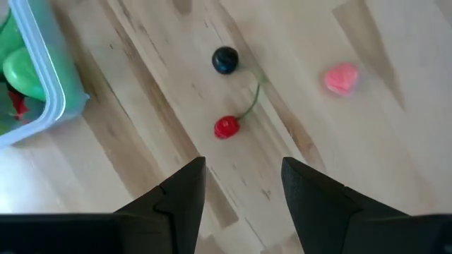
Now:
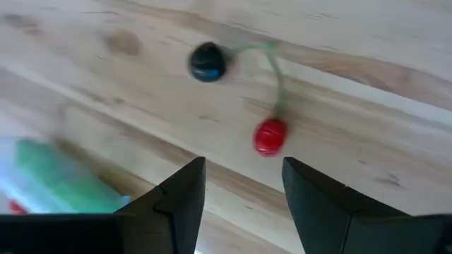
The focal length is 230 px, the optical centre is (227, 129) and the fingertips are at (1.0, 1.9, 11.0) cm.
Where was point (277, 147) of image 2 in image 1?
[225, 137]
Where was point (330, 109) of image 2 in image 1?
[266, 136]
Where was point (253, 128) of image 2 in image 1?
[220, 116]
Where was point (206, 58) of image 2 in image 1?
[227, 57]
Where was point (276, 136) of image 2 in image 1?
[229, 130]
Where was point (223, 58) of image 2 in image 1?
[236, 66]
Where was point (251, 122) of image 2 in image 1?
[220, 112]
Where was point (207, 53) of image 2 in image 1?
[230, 55]
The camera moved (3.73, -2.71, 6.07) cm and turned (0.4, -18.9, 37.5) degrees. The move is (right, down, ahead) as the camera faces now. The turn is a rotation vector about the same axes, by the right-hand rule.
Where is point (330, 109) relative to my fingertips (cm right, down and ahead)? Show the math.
Match in image 1: (266, 136)
Lens distortion: small, but there's too little parallax to triangulate reliably
Depth ≈ 14.4 cm
Right of the camera = (x − centre x) × depth ÷ focal length = (330 − 227) × 14.4 ÷ 230 = 6.4 cm
Down from the camera = (y − centre y) × depth ÷ focal length = (109 − 129) × 14.4 ÷ 230 = -1.3 cm
Offset = (right, down, depth) − fingertips = (6.4, -1.3, 14.4) − (1.0, 1.9, 11.0) = (5.4, -3.2, 3.4) cm
Between the fingers? no
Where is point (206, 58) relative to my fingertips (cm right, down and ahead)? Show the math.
Match in image 1: (227, 57)
Lens distortion: small
With the camera's turn undone = (227, 57) rotated by (-0.4, 18.9, -37.5) degrees = (254, 48)
Parallax in x = 254 − 206 = 48 px
Pixels from centre = 254 − 227 = 27 px
Depth = (focal length × move right − pixels from centre × move ahead) ÷ parallax = (230 × 3.73 − 27 × 6.07) ÷ 48 = (857.9 − 163.89) ÷ 48 = 694.01 ÷ 48 = 14.5 cm
Right of the camera = (x − centre x) × depth ÷ focal length = (206 − 227) × 14.5 ÷ 230 = -1.3 cm
Down from the camera = (y − centre y) × depth ÷ focal length = (58 − 129) × 14.5 ÷ 230 = -4.5 cm
Offset = (right, down, depth) − fingertips = (-1.3, -4.5, 14.5) − (1.0, 1.9, 11.0) = (-2.3, -6.4, 3.5) cm
Between the fingers? no
